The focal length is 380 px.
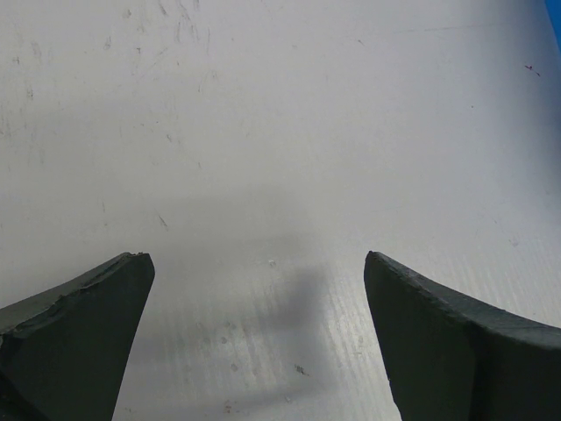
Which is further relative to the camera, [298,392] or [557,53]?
[557,53]

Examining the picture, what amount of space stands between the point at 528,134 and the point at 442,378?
0.181 metres

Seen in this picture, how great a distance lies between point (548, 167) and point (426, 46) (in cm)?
9.6

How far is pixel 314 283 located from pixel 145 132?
10.7 centimetres

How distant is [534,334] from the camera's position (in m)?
0.073

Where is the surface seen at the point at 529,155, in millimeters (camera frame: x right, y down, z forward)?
(134, -30, 213)

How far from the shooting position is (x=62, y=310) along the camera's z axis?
3.29 inches

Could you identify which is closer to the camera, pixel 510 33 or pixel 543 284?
pixel 543 284

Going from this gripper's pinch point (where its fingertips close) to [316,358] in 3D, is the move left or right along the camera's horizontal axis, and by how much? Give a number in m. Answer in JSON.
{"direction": "right", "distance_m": 0.026}

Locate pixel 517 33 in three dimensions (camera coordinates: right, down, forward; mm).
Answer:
(147, -110, 244)

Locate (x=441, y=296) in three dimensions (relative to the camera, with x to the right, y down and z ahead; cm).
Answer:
(4.1, 2.2, 10.0)

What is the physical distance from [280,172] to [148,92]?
0.078 m

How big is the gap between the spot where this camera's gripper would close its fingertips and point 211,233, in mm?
31

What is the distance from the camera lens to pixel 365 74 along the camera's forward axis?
0.709 ft

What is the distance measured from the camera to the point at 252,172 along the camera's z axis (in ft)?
0.602

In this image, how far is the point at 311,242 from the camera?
17.7cm

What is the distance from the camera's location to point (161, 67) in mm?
195

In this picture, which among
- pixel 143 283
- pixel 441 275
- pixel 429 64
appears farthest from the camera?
pixel 429 64

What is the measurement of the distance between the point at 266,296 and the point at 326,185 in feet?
0.202

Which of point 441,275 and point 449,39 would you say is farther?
point 449,39

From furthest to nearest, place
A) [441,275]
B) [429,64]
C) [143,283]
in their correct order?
[429,64]
[441,275]
[143,283]

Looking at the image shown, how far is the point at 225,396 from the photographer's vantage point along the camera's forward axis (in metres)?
0.150

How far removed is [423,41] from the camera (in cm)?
23.2

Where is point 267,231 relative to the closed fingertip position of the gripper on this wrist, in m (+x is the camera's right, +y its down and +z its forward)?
(0.005, -0.010, 0.026)

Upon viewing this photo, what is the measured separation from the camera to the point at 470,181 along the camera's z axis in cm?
20.3

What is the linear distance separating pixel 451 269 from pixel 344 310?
2.26 inches

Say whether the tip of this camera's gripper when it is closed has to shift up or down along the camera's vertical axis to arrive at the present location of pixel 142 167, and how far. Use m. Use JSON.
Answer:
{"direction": "up", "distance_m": 0.040}
